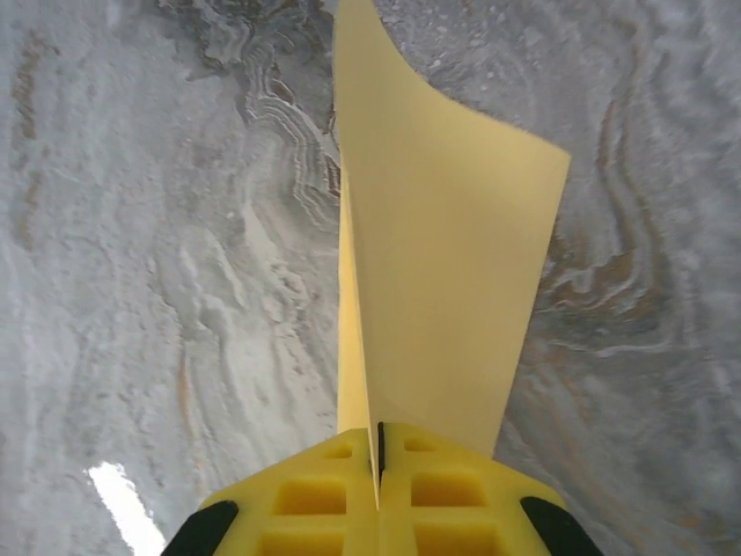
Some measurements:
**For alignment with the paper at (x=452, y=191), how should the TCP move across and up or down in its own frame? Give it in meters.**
Move 0.025 meters to the right and 0.034 meters up.

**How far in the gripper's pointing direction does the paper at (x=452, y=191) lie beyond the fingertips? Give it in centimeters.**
The paper at (x=452, y=191) is 7.6 centimeters ahead.

